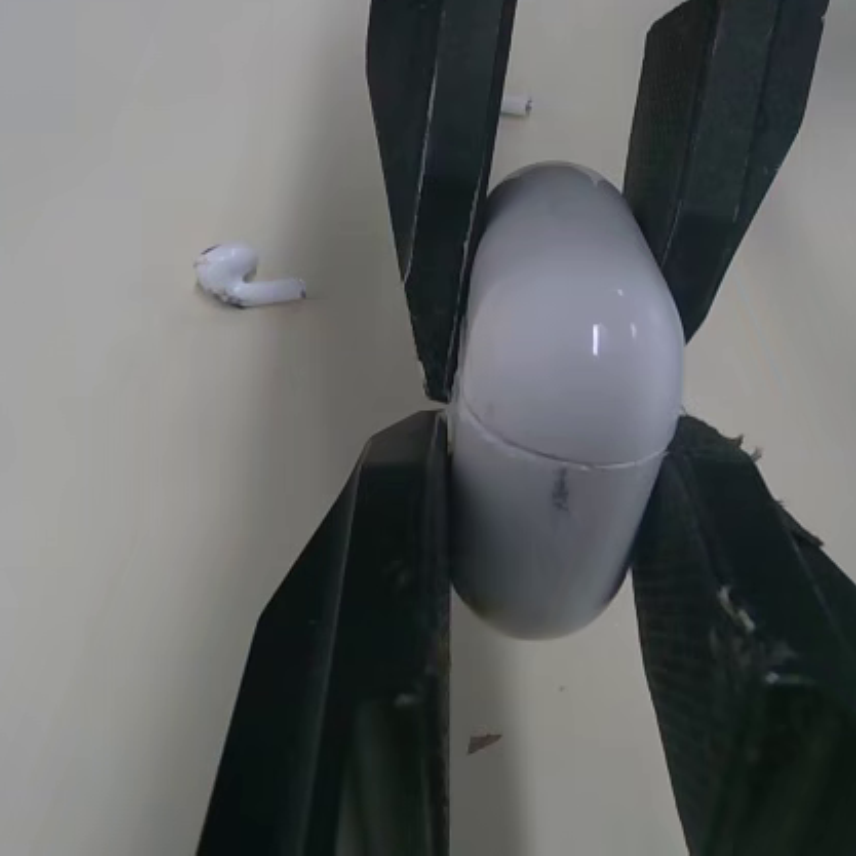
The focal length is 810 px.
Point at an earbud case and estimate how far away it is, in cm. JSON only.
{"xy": [561, 345], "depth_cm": 6.6}
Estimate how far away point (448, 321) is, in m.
0.088
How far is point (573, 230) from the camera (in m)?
0.074
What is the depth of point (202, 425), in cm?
20.3
